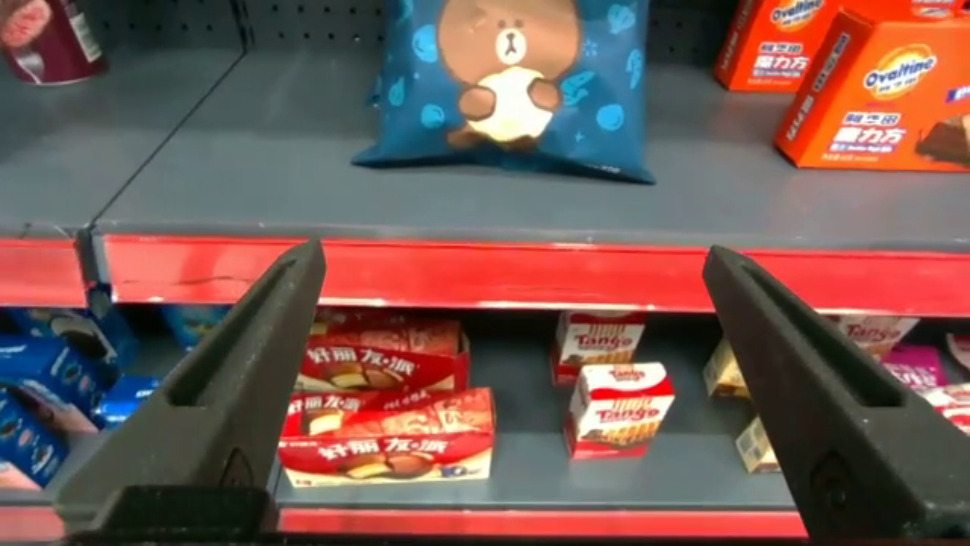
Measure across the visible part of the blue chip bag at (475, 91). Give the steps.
True size ≈ 17.7 cm
Endpoints: (378, 91), (643, 91)
Apparent size = 643 - 378 = 265 px
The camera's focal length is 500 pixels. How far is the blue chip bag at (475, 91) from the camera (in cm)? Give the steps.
Depth = focal length · true size / apparent size = 500 · 17.7 / 265 = 33.4 cm
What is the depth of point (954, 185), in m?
0.358
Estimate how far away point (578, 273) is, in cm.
30.5
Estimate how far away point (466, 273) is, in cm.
30.5
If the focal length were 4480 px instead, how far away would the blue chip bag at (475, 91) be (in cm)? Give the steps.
Depth = focal length · true size / apparent size = 4480 · 17.7 / 265 = 299.2 cm
